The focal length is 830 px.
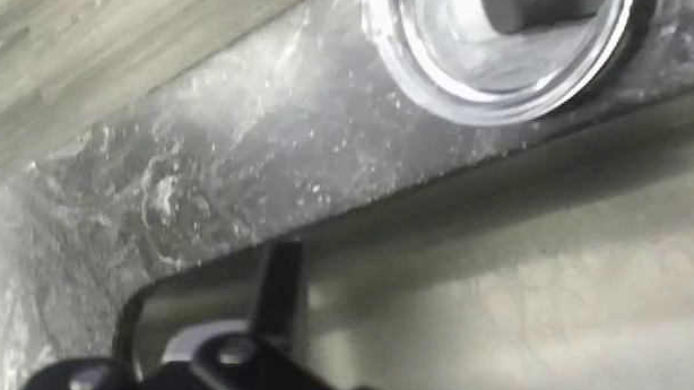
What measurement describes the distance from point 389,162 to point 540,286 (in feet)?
0.448

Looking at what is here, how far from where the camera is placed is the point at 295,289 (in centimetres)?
13.6

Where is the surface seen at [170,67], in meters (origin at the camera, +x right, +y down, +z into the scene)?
(-0.350, -0.255, 1.660)

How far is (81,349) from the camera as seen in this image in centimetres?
44.6

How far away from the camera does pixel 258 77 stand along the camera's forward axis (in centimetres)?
34.2

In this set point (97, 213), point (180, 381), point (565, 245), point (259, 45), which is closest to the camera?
point (180, 381)

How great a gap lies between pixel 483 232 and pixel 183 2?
133.2cm

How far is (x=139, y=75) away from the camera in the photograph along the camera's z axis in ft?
5.644

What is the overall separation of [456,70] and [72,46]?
5.712ft

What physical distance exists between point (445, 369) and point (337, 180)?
163 millimetres

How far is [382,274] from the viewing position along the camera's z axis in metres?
0.463

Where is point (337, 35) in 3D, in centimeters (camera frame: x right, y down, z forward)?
(-0.3, -6.0, 31.2)

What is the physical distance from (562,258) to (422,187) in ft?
0.421

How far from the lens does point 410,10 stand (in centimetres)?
27.5

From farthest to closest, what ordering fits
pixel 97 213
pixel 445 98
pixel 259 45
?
1. pixel 97 213
2. pixel 259 45
3. pixel 445 98

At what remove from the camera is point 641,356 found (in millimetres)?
366

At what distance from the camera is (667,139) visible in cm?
35.8

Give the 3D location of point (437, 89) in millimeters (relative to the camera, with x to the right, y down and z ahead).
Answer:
(31, -35, 276)

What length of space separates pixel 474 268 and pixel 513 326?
3.5 cm

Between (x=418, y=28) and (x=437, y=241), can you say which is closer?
(x=418, y=28)

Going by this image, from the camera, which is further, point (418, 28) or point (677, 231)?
point (677, 231)

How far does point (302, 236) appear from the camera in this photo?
1.131 feet

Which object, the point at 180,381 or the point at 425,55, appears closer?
the point at 180,381
